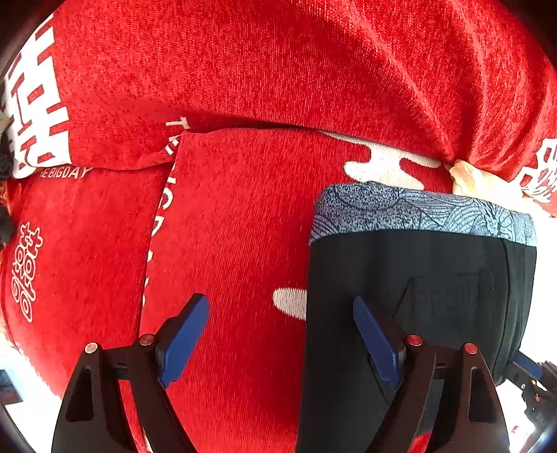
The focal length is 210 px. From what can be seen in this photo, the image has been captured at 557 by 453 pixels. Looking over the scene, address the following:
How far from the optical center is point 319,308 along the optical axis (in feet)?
0.41

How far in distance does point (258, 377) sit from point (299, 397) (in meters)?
0.04

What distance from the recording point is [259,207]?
0.21 meters

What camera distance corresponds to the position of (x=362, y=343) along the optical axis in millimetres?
105

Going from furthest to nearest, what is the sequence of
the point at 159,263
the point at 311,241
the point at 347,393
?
the point at 159,263 → the point at 311,241 → the point at 347,393

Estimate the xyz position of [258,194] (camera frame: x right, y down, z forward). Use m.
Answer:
(-0.021, -0.043, 0.215)

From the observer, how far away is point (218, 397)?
0.498ft

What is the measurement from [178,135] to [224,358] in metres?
0.26

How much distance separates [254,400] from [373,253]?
0.516ft

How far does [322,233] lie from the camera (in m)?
0.14

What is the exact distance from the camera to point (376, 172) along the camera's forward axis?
0.703 feet

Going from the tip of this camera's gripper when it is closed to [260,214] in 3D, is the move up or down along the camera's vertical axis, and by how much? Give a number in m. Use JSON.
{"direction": "up", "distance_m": 0.057}

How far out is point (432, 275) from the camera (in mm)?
113

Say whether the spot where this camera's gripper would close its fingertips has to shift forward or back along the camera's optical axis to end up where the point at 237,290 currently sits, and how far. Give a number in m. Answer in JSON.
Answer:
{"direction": "forward", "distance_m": 0.054}

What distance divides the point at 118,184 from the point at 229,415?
312mm

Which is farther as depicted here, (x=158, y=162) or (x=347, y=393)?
(x=158, y=162)

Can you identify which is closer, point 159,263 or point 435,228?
point 435,228

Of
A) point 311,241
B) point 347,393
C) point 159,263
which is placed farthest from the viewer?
point 159,263

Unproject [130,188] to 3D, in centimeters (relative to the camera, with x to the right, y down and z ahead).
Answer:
(-20.3, -6.6, 23.7)

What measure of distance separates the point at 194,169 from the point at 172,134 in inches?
2.52

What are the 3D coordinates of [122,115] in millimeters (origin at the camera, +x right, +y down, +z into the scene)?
(-199, -154, 187)

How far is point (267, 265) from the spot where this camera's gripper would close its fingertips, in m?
0.06

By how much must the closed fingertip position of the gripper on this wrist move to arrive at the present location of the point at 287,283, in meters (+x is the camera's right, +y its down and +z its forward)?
(0.006, 0.005, 0.051)

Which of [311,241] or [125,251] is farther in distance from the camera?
[125,251]

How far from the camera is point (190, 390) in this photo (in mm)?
155

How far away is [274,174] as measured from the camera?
218mm

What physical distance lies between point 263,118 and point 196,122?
0.274ft
